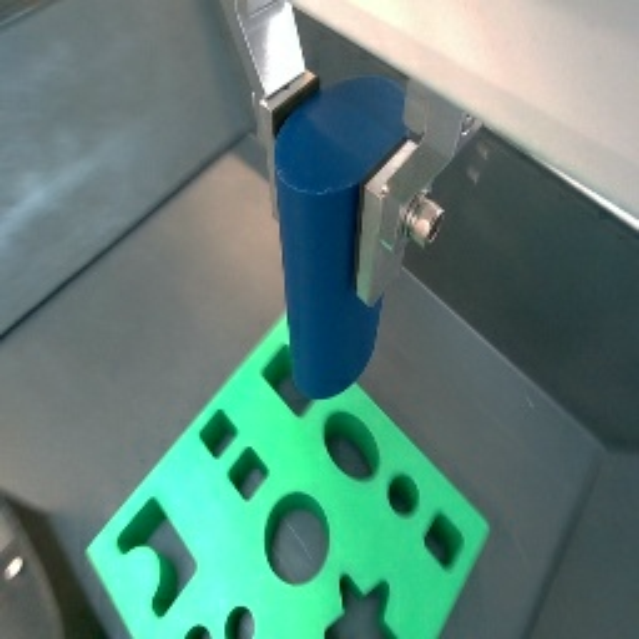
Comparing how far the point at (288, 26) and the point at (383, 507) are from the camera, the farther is the point at (383, 507).
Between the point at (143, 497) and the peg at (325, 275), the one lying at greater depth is the point at (143, 497).
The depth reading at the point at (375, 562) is 300 mm.
